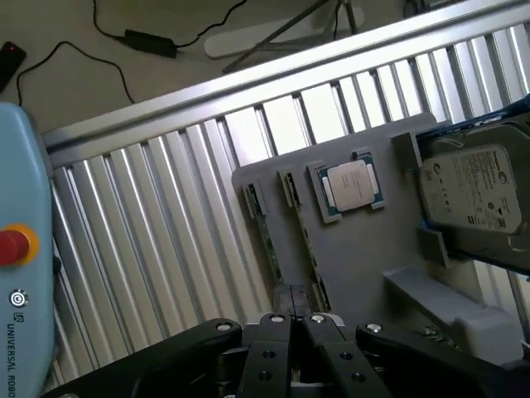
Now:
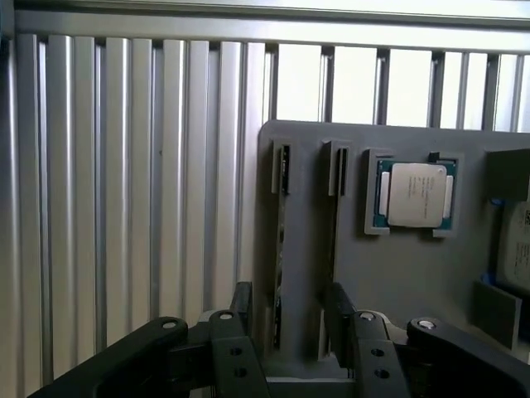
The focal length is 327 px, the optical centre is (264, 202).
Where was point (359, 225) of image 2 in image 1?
[320, 218]
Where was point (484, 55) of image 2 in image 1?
[366, 72]
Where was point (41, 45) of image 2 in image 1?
[69, 171]
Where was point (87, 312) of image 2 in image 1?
[157, 341]
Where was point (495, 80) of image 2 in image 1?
[381, 86]
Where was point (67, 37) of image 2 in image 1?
[84, 161]
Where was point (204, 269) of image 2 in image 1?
[227, 284]
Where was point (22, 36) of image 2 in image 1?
[56, 171]
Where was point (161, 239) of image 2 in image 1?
[190, 273]
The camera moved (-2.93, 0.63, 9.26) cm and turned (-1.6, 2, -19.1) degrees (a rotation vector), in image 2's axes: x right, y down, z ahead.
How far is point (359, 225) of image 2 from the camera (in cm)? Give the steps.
Same point in image 1: (320, 218)
Lens distortion: small
Corrected for the turn = (320, 218) rotated by (1.6, -2, 19.1) degrees = (302, 224)
Disparity in x = 302 - 359 = -57 px
Pixels from centre = 302 - 264 = 38 px
Depth = (focal length * move right - pixels from centre * move ahead) / disparity = (327 * (-2.93) - 38 * 9.26) / (-57) = (-958.11 - 351.88) / (-57) = -1309.99 / (-57) = 23.0 cm
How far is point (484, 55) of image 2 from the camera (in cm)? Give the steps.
Same point in image 1: (366, 72)
Lens distortion: small
Corrected for the turn = (366, 72) rotated by (1.6, -2, 19.1) degrees = (393, 102)
Disparity in x = 393 - 484 = -91 px
Pixels from centre = 393 - 264 = 129 px
Depth = (focal length * move right - pixels from centre * move ahead) / disparity = (327 * (-2.93) - 129 * 9.26) / (-91) = (-958.11 - 1194.54) / (-91) = -2152.65 / (-91) = 23.7 cm
